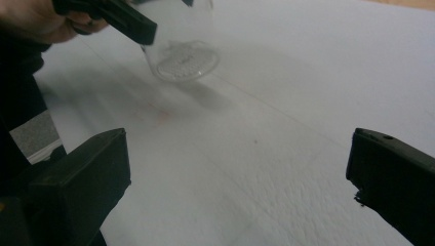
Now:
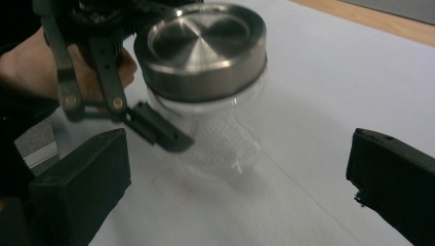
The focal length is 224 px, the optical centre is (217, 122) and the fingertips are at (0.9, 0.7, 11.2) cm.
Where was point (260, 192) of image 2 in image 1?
[225, 106]
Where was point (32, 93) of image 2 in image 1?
[23, 32]
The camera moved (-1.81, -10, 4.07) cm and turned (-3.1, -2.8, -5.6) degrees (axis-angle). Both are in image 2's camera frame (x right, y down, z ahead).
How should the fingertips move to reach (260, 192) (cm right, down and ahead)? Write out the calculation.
Same point in image 1: (225, 106)
Lens distortion: small
With the camera's turn undone = (225, 106) rotated by (3.1, 2.8, 5.6) degrees = (238, 95)
Parallax in y = 95 − 192 = -97 px
Pixels from centre = 95 − 122 = -27 px
Depth = (focal length × move down − pixels from centre × move ahead) ÷ parallax = (224 × (-10) − (-27) × 4.07) ÷ (-97) = (-2240 − (-109.89)) ÷ (-97) = -2130.11 ÷ (-97) = 22.0 cm
Right of the camera = (x − centre x) × depth ÷ focal length = (260 − 217) × 22.0 ÷ 224 = 4.2 cm
Down from the camera = (y − centre y) × depth ÷ focal length = (192 − 122) × 22.0 ÷ 224 = 6.9 cm
Offset = (right, down, depth) − fingertips = (4.2, 6.9, 22.0) − (0.9, 0.7, 11.2) = (3.3, 6.2, 10.8) cm
Is that point where the fingertips would close? no
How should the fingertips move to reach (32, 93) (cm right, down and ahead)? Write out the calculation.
Same point in image 1: (23, 32)
Lens distortion: small
With the camera's turn undone = (23, 32) rotated by (3.1, 2.8, 5.6) degrees = (47, 4)
Parallax in y = 4 − 93 = -89 px
Pixels from centre = 4 − 122 = -118 px
Depth = (focal length × move down − pixels from centre × move ahead) ÷ parallax = (224 × (-10) − (-118) × 4.07) ÷ (-89) = (-2240 − (-480.26)) ÷ (-89) = -1759.74 ÷ (-89) = 19.8 cm
Right of the camera ≈ -16.5 cm
Down from the camera ≈ -2.6 cm
Offset = (right, down, depth) − fingertips = (-16.5, -2.6, 19.8) − (0.9, 0.7, 11.2) = (-17.4, -3.3, 8.6) cm
Is that point where the fingertips would close? no
